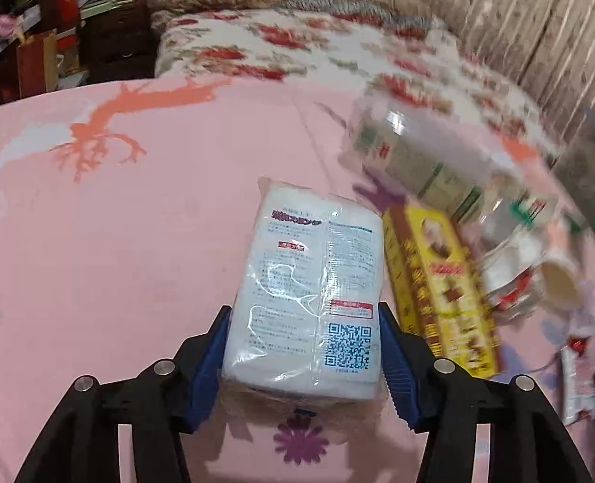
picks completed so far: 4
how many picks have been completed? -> 4 picks
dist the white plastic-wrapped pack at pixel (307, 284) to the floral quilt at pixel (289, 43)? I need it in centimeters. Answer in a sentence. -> The distance of the white plastic-wrapped pack at pixel (307, 284) from the floral quilt at pixel (289, 43) is about 76.4 cm.
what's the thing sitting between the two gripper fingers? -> a white pack with Japanese text
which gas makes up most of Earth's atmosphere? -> nitrogen
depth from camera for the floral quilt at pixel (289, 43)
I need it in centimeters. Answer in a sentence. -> In camera coordinates, the floral quilt at pixel (289, 43) has a depth of 64.2 cm.
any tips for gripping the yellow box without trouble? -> Grip it gently across its narrow sides and keep clear of the items packed in beside it.
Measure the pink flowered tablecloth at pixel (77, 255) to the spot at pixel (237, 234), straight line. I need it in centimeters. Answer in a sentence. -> The spot at pixel (237, 234) lies at a distance from the pink flowered tablecloth at pixel (77, 255) of about 10.9 cm.
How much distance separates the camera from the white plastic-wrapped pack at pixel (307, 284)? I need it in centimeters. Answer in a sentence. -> The camera depth at the white plastic-wrapped pack at pixel (307, 284) is 11.0 cm.
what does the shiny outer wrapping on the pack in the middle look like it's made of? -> It looks like thin clear plastic film.
